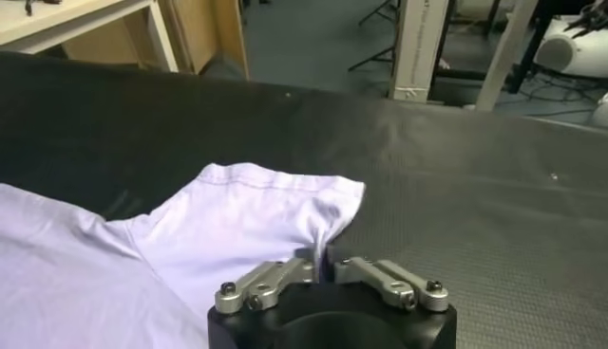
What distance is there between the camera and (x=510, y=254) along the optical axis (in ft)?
0.681

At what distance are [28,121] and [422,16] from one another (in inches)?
38.53

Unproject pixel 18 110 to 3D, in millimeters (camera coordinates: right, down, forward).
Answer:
(-319, -77, 343)

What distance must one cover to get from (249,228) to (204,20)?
215.5 centimetres

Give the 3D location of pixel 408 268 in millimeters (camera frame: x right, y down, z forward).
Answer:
(67, 58, 204)

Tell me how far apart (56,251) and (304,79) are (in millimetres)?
1843

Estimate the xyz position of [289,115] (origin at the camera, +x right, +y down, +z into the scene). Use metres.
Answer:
(-0.017, -0.066, 0.321)

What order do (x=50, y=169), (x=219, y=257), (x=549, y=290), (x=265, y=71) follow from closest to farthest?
(x=549, y=290) < (x=219, y=257) < (x=50, y=169) < (x=265, y=71)

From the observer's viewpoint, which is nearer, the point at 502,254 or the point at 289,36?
the point at 502,254

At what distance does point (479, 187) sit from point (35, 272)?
32.8 centimetres

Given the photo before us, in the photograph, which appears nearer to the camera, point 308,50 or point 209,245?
point 209,245

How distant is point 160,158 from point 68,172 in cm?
7.9

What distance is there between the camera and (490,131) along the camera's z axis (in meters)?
0.294

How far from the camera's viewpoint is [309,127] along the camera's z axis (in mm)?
306

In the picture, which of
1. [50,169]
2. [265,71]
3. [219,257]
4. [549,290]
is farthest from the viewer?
[265,71]

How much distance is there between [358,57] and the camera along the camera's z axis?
2.099m

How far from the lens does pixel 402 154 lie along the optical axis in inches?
10.90

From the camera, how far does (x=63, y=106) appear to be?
0.346 m

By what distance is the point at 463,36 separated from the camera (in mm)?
2248

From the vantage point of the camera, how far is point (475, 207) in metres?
0.235

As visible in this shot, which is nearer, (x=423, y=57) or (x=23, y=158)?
(x=23, y=158)

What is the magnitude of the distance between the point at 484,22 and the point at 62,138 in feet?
9.523

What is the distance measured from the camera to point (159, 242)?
0.239 meters
